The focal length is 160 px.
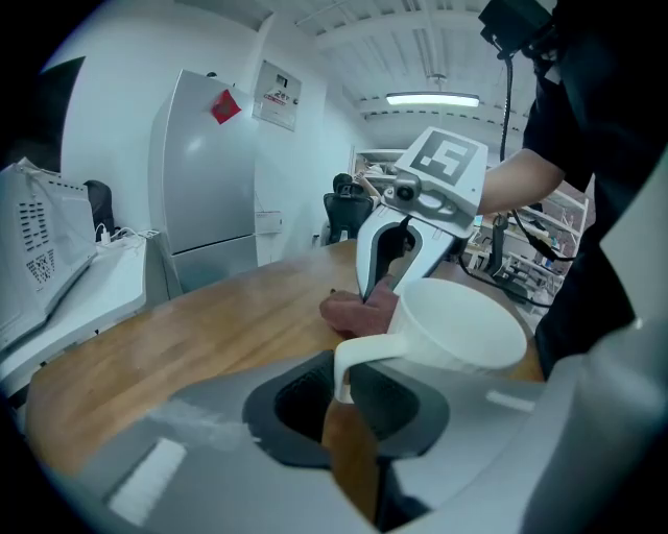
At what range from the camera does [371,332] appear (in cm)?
13.1

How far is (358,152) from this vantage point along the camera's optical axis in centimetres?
208.4

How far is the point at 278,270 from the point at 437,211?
12.64 inches

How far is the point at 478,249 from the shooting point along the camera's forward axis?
107.1cm

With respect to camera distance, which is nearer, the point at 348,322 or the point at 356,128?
the point at 348,322

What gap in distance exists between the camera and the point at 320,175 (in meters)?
1.65

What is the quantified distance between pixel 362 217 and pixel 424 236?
149.1 cm

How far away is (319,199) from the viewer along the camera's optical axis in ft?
5.82

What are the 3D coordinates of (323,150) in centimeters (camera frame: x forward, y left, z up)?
(153.8, 15.7, 135.3)

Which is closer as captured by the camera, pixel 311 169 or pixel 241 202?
pixel 241 202

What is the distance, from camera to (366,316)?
13.2cm

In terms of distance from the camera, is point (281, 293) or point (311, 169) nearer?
point (281, 293)

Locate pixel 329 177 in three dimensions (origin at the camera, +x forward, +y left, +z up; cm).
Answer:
(179.1, 9.4, 114.0)

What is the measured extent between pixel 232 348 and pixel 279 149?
1512 mm

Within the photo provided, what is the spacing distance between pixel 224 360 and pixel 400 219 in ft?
0.80

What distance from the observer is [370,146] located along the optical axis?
2.42 metres

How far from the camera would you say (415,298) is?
0.389ft

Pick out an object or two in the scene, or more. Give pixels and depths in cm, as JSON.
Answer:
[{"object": "white cabinet", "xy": [204, 178], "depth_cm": 54.1}]
